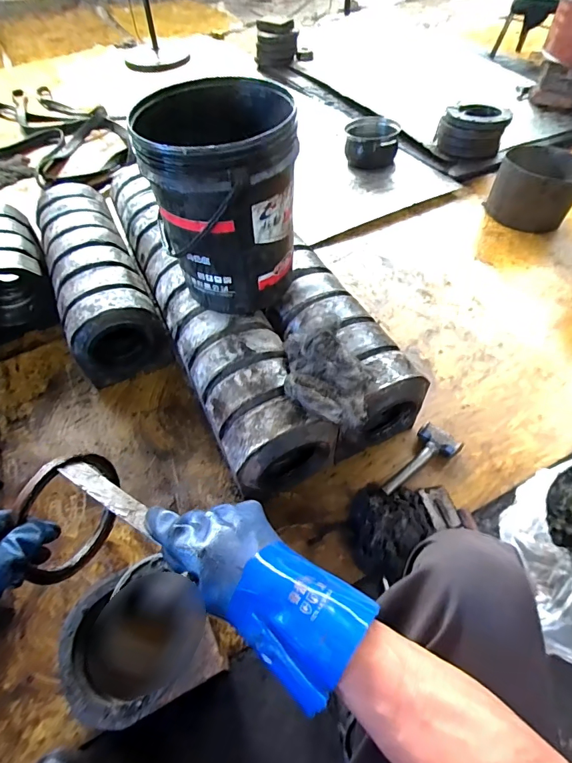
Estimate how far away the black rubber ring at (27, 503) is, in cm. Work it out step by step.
Endpoints: (59, 458), (59, 583)
Physical span ≈ 15.6 cm
Span in the image = 583 - 458 = 125 px
Focal length ≈ 420 px
Depth = focal length × physical span / span in the image = 420 × 15.6 / 125 = 52.4 cm
